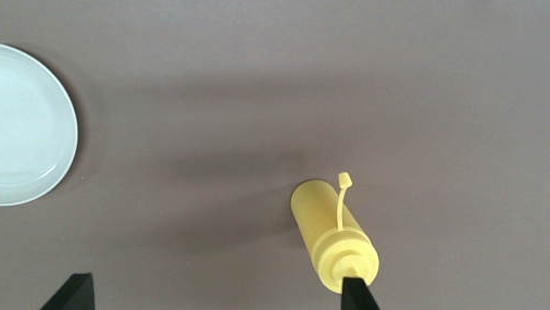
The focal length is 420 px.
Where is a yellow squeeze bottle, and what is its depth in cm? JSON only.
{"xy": [341, 252], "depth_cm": 40.5}
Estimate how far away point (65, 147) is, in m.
0.512
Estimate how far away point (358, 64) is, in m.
0.529
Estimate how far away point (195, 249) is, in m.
0.574
